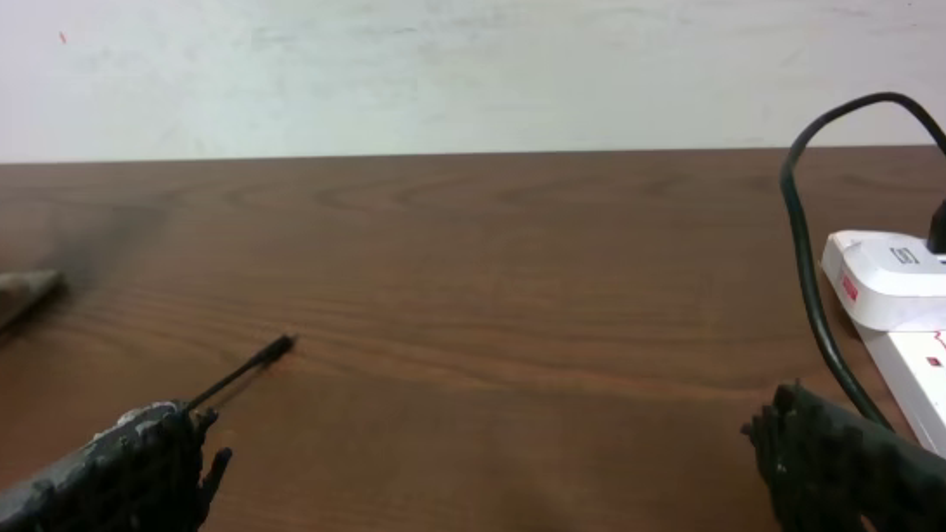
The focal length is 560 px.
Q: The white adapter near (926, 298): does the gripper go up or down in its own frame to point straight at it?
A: Move down.
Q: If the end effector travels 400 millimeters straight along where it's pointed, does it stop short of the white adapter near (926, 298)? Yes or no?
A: no
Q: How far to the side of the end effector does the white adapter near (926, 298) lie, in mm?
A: From here, 237 millimeters to the right.
